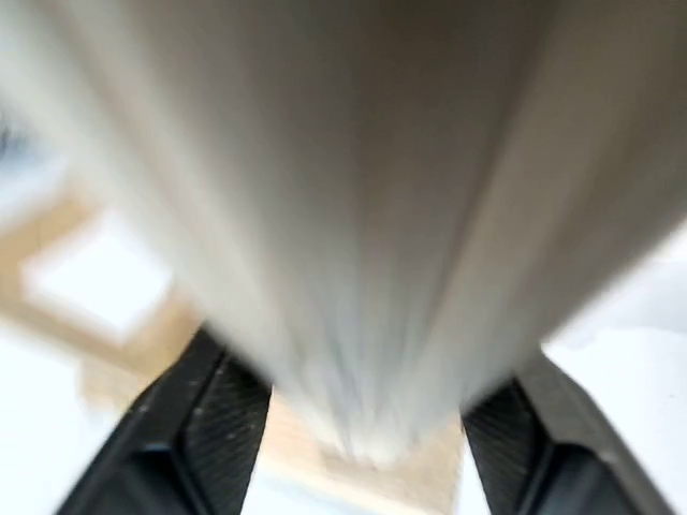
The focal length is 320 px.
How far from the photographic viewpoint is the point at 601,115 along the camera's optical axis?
0.095ft

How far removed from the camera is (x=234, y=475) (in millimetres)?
69

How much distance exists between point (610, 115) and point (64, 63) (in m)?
0.08

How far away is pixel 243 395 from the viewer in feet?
0.22

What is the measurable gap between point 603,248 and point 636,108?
1.5 centimetres

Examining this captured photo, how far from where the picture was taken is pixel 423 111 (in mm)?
27

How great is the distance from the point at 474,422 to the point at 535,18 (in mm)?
70

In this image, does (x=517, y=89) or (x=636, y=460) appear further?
(x=636, y=460)

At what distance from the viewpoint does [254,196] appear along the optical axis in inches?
1.35

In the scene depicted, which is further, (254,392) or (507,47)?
(254,392)

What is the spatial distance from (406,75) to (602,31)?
0.02 metres

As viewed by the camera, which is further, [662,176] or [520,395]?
[520,395]

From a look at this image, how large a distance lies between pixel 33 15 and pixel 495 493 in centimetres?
12.5

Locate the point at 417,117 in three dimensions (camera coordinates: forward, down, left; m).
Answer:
(0.027, -0.014, -0.005)

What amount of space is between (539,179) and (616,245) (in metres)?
0.02

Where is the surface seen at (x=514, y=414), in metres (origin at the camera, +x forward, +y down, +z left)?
(0.061, 0.025, -0.030)

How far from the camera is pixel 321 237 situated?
1.39 inches

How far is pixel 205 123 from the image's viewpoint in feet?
0.10

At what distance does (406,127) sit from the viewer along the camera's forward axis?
0.03m

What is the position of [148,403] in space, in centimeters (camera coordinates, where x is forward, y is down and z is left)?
(5.9, 2.3, 3.7)

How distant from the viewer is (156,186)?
43mm
